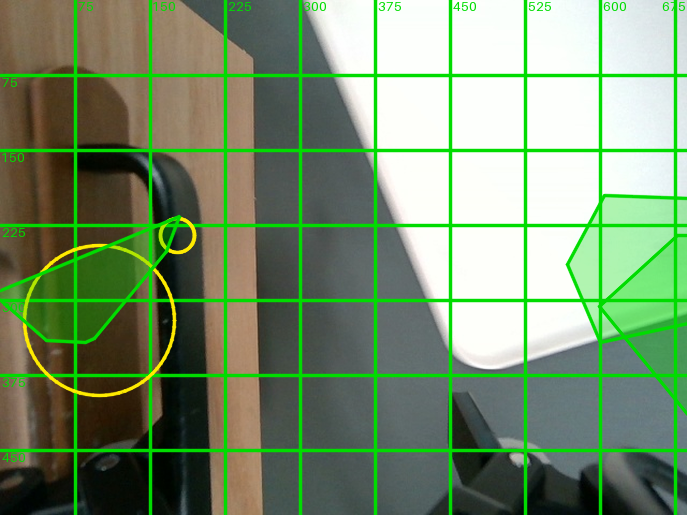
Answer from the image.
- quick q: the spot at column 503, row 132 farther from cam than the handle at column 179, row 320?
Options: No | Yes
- Yes
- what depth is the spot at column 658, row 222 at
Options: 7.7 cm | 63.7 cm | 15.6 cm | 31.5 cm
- 31.5 cm
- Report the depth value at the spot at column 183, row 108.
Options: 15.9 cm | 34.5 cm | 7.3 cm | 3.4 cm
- 15.9 cm
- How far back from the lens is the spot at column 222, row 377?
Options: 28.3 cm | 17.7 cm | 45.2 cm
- 17.7 cm
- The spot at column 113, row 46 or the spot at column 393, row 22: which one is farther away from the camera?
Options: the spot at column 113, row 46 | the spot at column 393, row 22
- the spot at column 393, row 22
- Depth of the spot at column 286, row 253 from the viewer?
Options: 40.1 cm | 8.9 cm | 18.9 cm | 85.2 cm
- 40.1 cm
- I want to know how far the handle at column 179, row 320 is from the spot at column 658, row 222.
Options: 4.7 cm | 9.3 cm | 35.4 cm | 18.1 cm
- 35.4 cm
